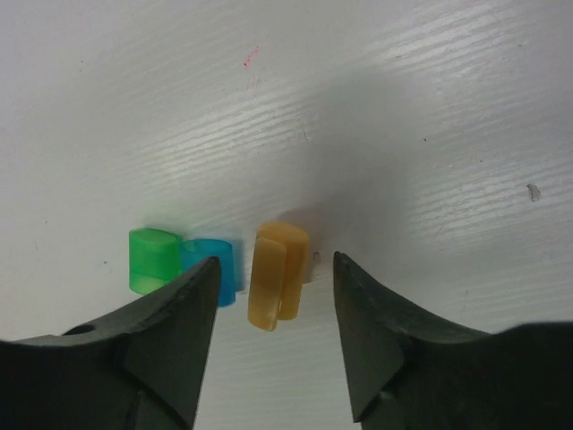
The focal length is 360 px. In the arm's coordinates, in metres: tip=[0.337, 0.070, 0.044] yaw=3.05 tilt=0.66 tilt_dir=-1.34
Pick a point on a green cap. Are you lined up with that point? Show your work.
Green cap: pixel (156, 264)
Spot straight below the gripper: (276, 262)
Offset right in the picture ≈ -0.063 m
Offset up in the picture ≈ -0.010 m
Picture right, in the arm's axes = (cos(yaw), sin(yaw)) = (cos(3.05), sin(3.05)) = (-0.996, 0.091)
Picture up, in the arm's axes = (-sin(yaw), cos(yaw)) = (-0.091, -0.996)
Move = offset right × picture right + offset up × picture up = -0.063 × (-0.996, 0.091) + (-0.010) × (-0.091, -0.996) = (0.064, 0.004) m
Target = tip + move = (0.337, 0.070) + (0.064, 0.004) = (0.401, 0.074) m
Distance to move = √(0.064² + 0.004²) = 0.064 m
Lined up (within 0.02 m)? 0.064 ≥ 0.02, so no
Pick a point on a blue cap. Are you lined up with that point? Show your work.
Blue cap: pixel (195, 250)
Spot straight below the gripper: (276, 262)
Offset right in the picture ≈ -0.042 m
Offset up in the picture ≈ -0.001 m
Picture right, in the arm's axes = (cos(yaw), sin(yaw)) = (cos(3.05), sin(3.05)) = (-0.996, 0.091)
Picture up, in the arm's axes = (-sin(yaw), cos(yaw)) = (-0.091, -0.996)
Move = offset right × picture right + offset up × picture up = -0.042 × (-0.996, 0.091) + (-0.001) × (-0.091, -0.996) = (0.042, -0.003) m
Target = tip + move = (0.337, 0.070) + (0.042, -0.003) = (0.379, 0.067) m
Distance to move = √(0.042² + (-0.003)²) = 0.042 m
Lined up (within 0.02 m)? 0.042 ≥ 0.02, so no
